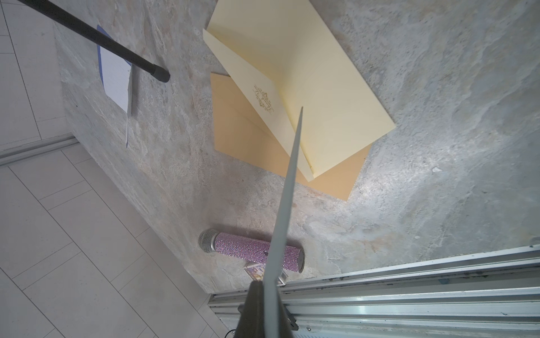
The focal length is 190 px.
Looking down the gripper's axis, the fingertips are behind the glittery pink microphone by twenty-one centimetres.
Laterally, the glittery pink microphone lies away from the gripper tips by four centimetres left.
